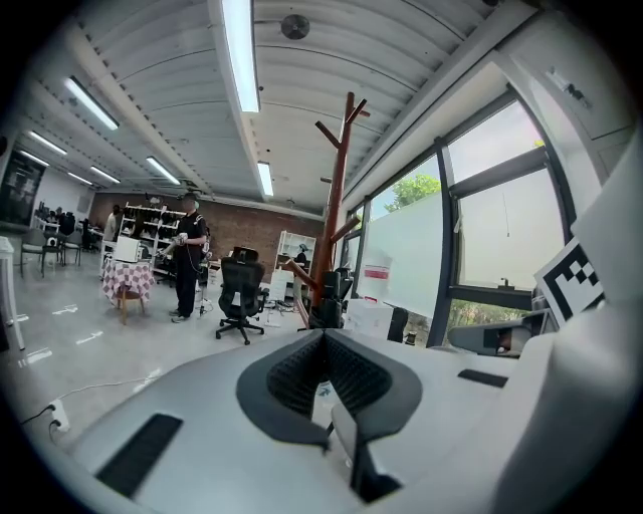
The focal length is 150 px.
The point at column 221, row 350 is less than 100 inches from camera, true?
Yep
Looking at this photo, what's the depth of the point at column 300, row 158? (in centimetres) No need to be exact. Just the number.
235
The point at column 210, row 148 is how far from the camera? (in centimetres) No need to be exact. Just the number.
207
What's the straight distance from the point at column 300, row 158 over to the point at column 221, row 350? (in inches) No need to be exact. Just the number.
119
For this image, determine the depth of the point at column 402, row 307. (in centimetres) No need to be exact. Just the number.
159
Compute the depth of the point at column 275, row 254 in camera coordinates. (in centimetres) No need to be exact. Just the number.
418
